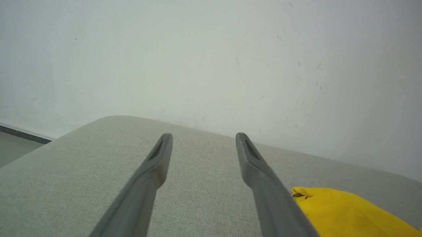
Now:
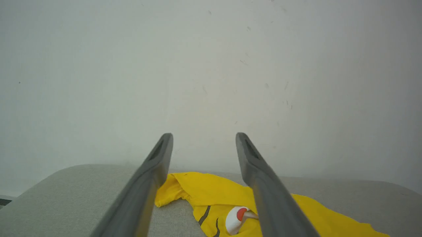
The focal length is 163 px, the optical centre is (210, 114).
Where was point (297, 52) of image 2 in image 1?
[335, 34]
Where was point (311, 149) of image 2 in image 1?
[332, 133]
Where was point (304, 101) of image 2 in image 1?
[334, 84]
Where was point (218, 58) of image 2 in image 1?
[255, 32]
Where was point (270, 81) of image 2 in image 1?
[302, 60]
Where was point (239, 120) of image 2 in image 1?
[266, 94]
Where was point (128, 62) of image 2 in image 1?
[172, 28]
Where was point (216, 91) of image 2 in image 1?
[248, 64]
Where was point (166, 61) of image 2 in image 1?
[206, 30]
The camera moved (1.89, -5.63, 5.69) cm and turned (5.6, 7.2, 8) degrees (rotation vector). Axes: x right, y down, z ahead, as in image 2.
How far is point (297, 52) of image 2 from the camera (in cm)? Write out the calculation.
In image 1: (335, 34)
Lens distortion: too large to triangulate
Depth by eye: about 51.1 cm
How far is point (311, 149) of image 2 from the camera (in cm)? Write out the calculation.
In image 1: (332, 133)
Lens distortion: small
With the camera's turn undone = (332, 133) rotated by (-5.6, -7.2, -8) degrees = (306, 132)
Parallax in y = 132 - 149 = -17 px
Pixels from centre = 132 - 114 = 18 px
Depth = (focal length * move down - pixels from centre * move ahead) / parallax = (163 * (-5.63) - 18 * 5.69) / (-17) = (-917.69 - 102.42) / (-17) = -1020.11 / (-17) = 60.0 cm
